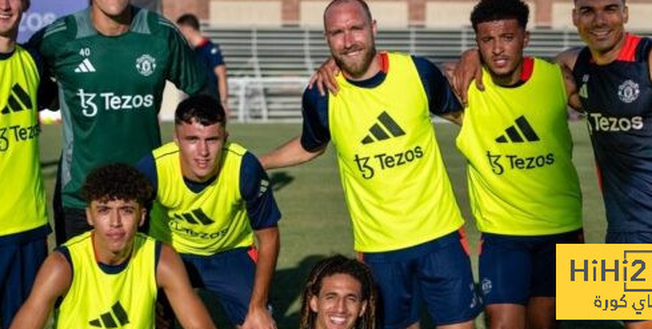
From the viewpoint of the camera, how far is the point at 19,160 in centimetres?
690

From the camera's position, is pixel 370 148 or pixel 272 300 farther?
pixel 272 300

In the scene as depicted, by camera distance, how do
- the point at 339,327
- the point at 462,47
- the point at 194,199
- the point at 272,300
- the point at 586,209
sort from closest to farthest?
the point at 339,327 < the point at 194,199 < the point at 272,300 < the point at 586,209 < the point at 462,47

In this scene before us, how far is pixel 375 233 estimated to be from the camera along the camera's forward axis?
6818 millimetres

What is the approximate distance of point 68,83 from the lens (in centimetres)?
714

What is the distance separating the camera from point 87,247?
628 centimetres

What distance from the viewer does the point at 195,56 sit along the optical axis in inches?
303

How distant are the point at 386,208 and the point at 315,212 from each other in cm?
888

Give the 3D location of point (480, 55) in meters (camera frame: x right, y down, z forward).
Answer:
(0.79, -0.56, 7.04)

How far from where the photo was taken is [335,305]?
236 inches

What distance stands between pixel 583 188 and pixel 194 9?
32376 millimetres

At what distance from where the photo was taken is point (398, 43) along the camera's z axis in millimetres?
46554

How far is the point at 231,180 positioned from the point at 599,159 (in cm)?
189

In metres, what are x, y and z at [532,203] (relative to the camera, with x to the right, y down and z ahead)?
(1.06, 0.20, 7.06)

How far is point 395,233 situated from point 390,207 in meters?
0.14

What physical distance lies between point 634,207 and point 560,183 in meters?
0.44

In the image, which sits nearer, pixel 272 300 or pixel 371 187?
pixel 371 187

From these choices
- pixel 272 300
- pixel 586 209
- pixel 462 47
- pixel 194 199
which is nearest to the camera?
pixel 194 199

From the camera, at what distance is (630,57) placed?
263 inches

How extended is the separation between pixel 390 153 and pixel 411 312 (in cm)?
82

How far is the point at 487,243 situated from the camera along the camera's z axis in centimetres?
722

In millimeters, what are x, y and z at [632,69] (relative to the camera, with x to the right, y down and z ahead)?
(1483, -458, 6638)
